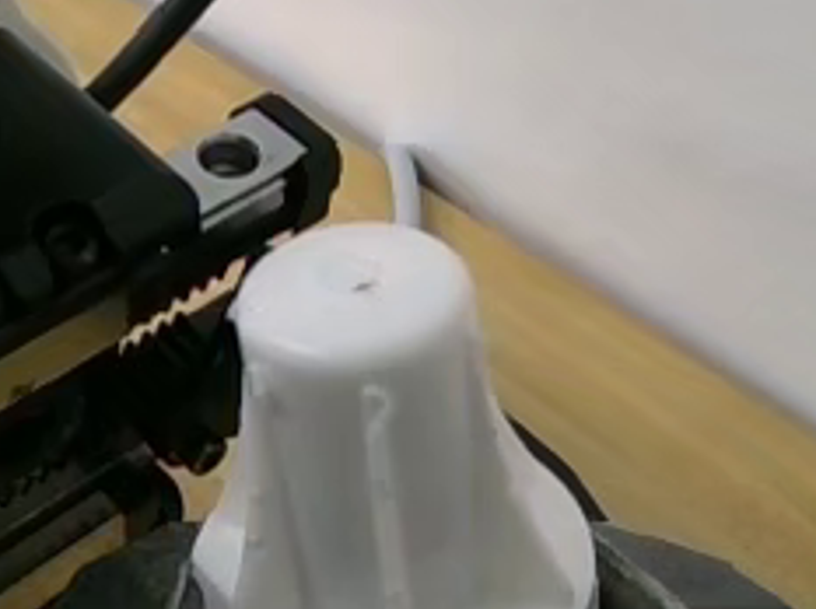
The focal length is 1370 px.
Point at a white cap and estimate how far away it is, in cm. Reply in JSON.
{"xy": [393, 565], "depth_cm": 8.0}
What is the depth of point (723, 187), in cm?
28.0
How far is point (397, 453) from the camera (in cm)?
7.8
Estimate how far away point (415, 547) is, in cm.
8.0
